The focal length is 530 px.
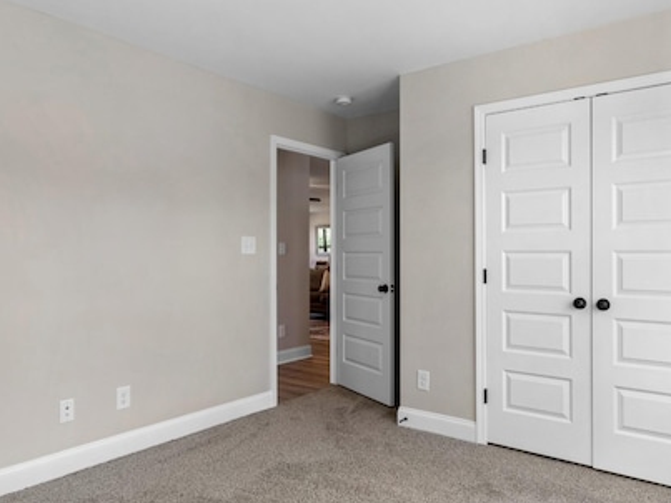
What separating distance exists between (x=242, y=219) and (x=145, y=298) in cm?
94

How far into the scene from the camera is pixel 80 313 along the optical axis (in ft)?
9.33

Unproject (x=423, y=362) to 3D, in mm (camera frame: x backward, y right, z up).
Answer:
(-3464, 589, -740)

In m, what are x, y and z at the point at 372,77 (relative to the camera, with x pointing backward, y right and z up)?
(-3.66, 0.25, 1.19)

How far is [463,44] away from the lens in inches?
121

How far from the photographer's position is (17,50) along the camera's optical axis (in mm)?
2643

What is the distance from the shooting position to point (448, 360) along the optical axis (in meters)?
3.34

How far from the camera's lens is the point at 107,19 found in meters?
2.80

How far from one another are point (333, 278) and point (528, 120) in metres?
2.20

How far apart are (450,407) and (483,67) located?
83.6 inches

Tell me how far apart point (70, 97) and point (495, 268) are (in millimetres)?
2561

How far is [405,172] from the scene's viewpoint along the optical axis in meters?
3.57

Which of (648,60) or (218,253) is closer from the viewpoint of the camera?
(648,60)

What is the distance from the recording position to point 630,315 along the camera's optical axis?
2.69m

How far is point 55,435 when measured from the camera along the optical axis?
272cm

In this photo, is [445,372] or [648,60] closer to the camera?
[648,60]

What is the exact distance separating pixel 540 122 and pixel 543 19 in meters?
0.54

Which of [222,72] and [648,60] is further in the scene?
[222,72]

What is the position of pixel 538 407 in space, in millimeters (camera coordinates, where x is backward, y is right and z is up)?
(-2990, 1176, -903)

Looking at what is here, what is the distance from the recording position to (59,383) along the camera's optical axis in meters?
2.74

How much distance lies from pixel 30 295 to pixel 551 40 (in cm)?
310
